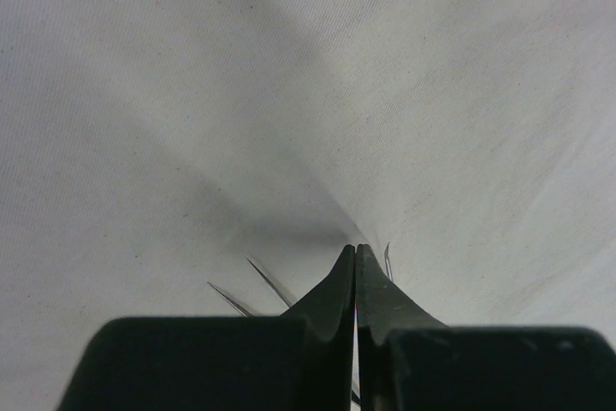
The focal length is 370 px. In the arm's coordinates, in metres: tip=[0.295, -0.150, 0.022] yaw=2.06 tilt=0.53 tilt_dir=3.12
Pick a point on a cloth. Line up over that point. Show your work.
Cloth: at (477, 132)
Where the gripper would land: (352, 245)
Gap right in the picture ≈ 0.053 m
Gap up in the picture ≈ 0.044 m
Picture right, in the arm's axes = (cos(yaw), sin(yaw)) = (cos(2.06), sin(2.06)) = (-0.470, 0.883)
Picture up, in the arm's axes = (-sin(yaw), cos(yaw)) = (-0.883, -0.470)
Move = gap right × picture right + gap up × picture up = 0.053 × (-0.470, 0.883) + 0.044 × (-0.883, -0.470) = (-0.064, 0.026) m
Target = tip + move = (0.295, -0.150) + (-0.064, 0.026) = (0.231, -0.124) m
Distance to move = √((-0.064)² + 0.026²) = 0.069 m
Lined up already (within 0.02 m)? 0.069 ≥ 0.02, so no
